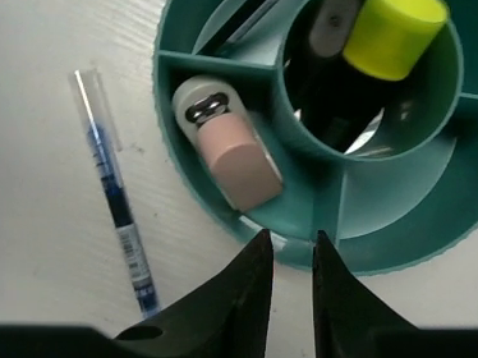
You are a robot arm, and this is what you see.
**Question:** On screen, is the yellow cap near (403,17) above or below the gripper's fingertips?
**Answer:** above

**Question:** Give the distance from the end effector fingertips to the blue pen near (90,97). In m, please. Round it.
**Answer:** 0.17 m

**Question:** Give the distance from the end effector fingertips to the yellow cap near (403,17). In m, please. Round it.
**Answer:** 0.08 m

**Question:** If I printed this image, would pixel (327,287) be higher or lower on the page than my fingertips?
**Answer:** lower

